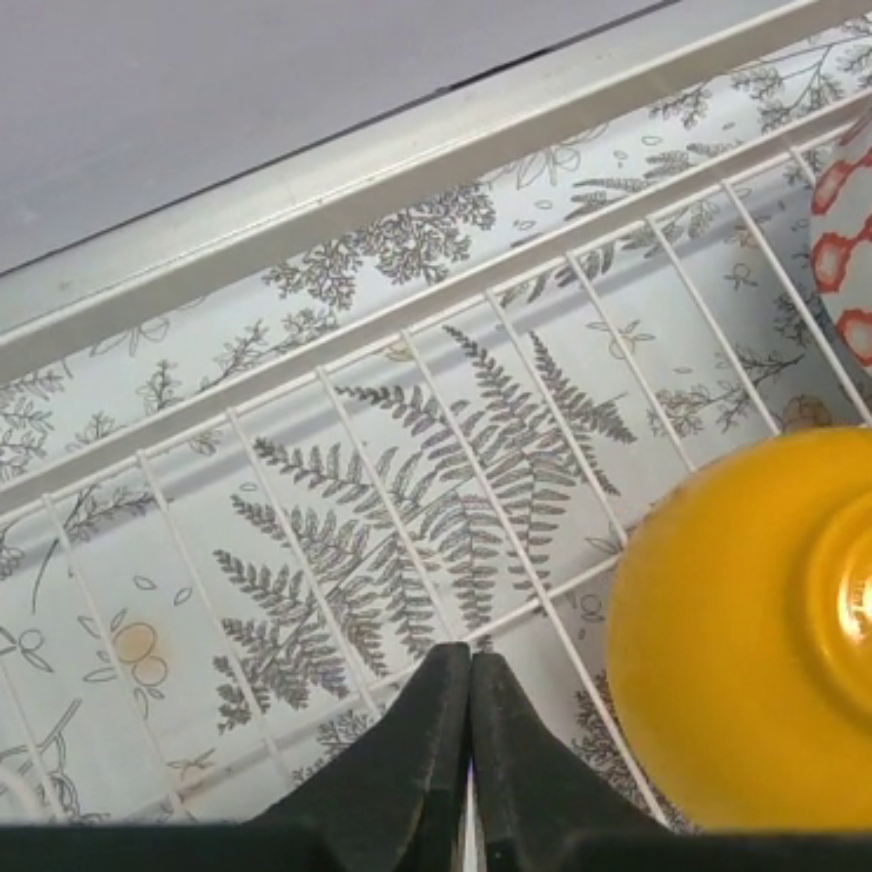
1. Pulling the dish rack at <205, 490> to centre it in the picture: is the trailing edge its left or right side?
left
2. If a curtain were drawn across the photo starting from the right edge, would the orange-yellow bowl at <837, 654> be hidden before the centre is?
yes
